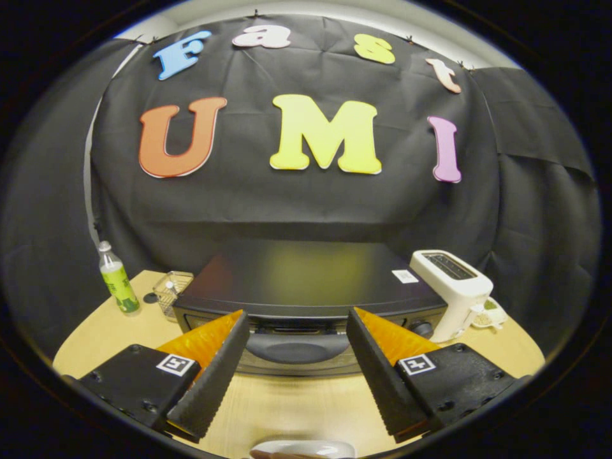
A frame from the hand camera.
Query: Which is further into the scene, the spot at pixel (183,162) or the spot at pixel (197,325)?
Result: Farther: the spot at pixel (183,162)
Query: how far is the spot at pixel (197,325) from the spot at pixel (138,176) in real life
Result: Roughly 60.2 cm.
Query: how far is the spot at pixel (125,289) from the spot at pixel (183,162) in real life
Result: My estimate is 42.9 cm.
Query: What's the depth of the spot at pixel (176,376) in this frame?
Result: Looks like 4.8 cm.
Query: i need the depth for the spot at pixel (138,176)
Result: Looks like 48.5 cm.
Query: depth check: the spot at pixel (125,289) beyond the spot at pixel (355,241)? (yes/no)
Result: no
